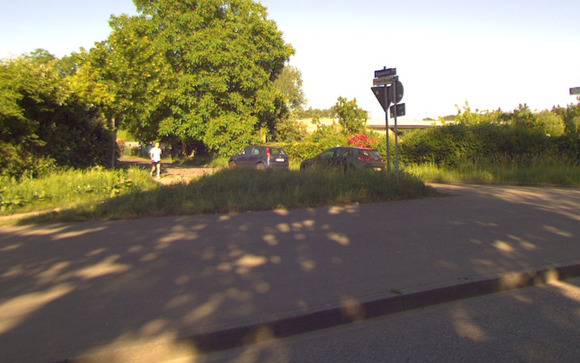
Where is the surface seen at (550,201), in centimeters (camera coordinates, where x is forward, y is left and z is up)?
(1113, -542, -40)

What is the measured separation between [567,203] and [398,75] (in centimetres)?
519

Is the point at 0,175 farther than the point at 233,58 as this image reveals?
No

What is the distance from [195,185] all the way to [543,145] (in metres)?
17.5

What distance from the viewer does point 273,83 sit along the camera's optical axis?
40.3m

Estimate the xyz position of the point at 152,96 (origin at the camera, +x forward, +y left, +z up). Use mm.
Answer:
(24004, 6218, 3688)

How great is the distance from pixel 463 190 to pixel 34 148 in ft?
37.9

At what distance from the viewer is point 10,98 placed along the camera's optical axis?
12.9m

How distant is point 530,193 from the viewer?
12.6 meters

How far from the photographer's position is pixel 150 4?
36300mm

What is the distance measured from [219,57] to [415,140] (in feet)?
49.5

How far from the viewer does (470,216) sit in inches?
359

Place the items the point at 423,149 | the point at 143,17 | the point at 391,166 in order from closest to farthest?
the point at 391,166
the point at 423,149
the point at 143,17

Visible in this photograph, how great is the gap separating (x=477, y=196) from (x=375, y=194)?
2269mm

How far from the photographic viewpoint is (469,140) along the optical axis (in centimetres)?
2455

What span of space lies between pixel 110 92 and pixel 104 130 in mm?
2780

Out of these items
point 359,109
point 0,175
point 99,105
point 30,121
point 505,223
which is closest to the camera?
point 505,223

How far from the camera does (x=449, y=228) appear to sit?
26.5ft

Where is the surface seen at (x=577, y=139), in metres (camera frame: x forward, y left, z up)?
(22.53, -12.22, 1.72)

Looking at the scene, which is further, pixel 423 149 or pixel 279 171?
pixel 423 149

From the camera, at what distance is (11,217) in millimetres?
8540

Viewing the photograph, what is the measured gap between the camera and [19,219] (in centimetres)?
840
